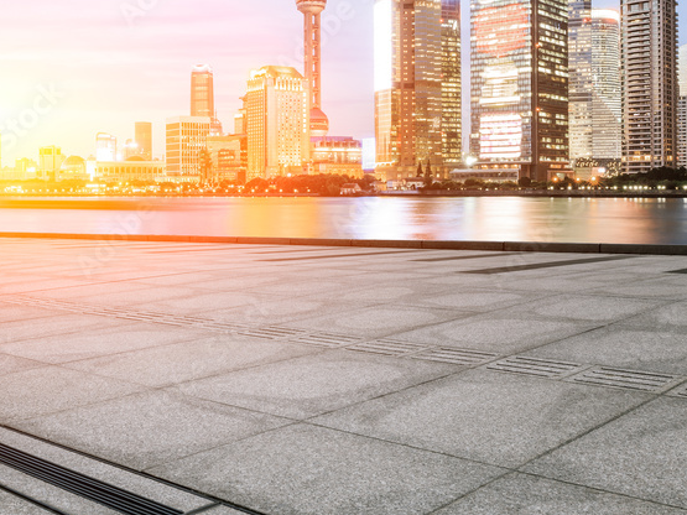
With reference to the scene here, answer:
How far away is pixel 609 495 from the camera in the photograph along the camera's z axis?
4600 millimetres

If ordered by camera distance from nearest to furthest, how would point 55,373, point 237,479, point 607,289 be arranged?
point 237,479, point 55,373, point 607,289

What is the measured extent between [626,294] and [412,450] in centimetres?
839

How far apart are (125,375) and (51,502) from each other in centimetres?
302

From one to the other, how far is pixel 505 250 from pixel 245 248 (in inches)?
303

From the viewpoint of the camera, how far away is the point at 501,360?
26.3ft

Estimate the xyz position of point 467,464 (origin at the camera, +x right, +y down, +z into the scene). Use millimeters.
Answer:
(753, 1278, 5074)

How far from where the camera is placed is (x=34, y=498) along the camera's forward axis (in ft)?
14.4

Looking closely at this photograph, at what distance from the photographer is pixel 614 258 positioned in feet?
63.5

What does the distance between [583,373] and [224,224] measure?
39.2 m

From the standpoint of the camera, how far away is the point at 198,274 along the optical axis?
16198 millimetres

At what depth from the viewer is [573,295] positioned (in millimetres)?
12627

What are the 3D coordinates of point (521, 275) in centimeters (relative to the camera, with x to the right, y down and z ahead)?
(337, 32, 1550)

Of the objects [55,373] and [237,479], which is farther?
[55,373]

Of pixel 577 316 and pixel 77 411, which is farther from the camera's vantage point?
pixel 577 316

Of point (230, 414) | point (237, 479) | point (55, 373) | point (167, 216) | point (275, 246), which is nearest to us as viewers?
point (237, 479)

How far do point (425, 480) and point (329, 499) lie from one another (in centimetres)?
64

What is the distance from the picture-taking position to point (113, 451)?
5.22m

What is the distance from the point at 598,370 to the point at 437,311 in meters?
3.67

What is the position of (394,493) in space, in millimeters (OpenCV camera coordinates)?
(275, 1327, 4595)

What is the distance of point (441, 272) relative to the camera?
1616 centimetres

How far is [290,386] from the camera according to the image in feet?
22.8

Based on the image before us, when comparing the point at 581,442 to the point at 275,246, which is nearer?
the point at 581,442
